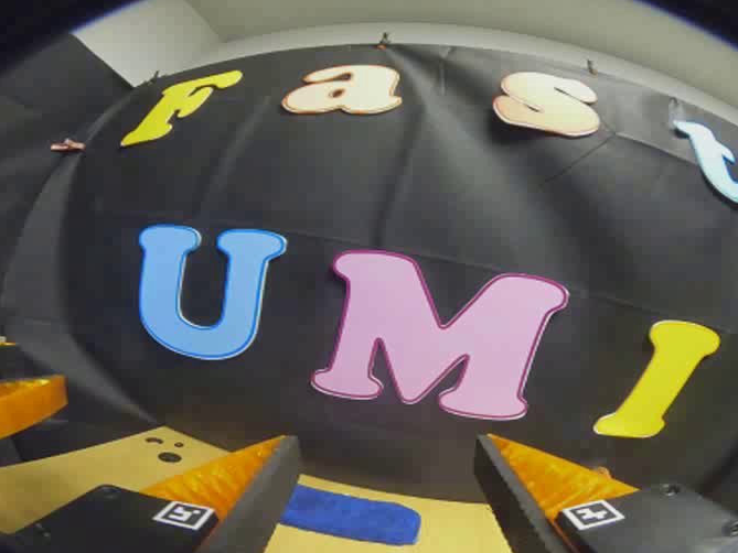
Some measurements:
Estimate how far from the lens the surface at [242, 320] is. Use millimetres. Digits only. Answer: 569
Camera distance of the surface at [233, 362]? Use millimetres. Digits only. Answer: 576
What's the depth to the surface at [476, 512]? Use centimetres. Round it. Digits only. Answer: 56
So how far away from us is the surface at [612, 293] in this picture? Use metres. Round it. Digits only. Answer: 0.46
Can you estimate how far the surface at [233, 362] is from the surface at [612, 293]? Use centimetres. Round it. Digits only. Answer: 71
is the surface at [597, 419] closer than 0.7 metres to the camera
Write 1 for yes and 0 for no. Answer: 1
